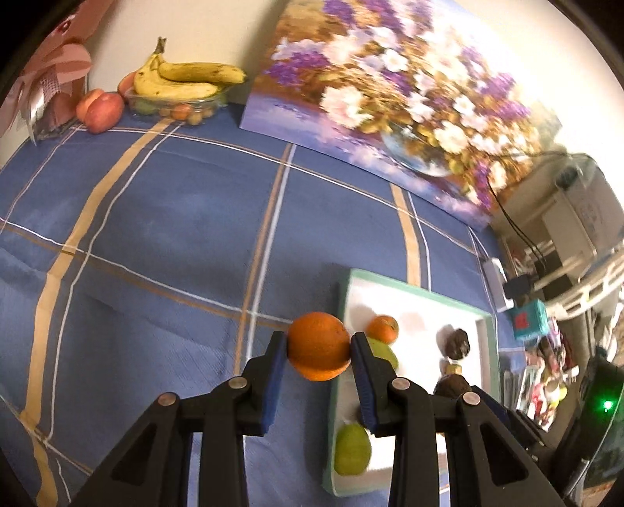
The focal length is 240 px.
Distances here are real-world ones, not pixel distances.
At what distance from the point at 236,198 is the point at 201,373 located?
197mm

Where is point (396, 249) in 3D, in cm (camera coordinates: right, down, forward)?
(11.6, -3.6, 32.8)

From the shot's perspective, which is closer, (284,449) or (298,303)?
(284,449)

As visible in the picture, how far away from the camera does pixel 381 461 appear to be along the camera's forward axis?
0.631ft

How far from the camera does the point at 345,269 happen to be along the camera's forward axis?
28.1 cm

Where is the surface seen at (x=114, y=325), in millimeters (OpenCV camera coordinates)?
(-184, 47, 157)

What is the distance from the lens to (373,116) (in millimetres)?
320

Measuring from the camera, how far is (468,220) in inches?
18.61

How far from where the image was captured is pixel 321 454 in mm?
179

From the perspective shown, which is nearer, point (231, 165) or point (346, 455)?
point (346, 455)

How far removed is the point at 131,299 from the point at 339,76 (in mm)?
395

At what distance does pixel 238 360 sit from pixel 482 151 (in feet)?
1.73

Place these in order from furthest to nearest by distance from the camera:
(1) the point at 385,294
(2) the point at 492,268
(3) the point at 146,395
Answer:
(2) the point at 492,268 > (1) the point at 385,294 > (3) the point at 146,395

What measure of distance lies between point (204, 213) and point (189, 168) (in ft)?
0.27

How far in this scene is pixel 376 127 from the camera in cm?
33.5

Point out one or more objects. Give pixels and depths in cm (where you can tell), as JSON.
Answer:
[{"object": "clear box", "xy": [174, 110]}, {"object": "white tray", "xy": [413, 307], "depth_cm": 29.7}]

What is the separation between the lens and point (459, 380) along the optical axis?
150mm

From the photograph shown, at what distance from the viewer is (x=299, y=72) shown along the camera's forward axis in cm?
26.5
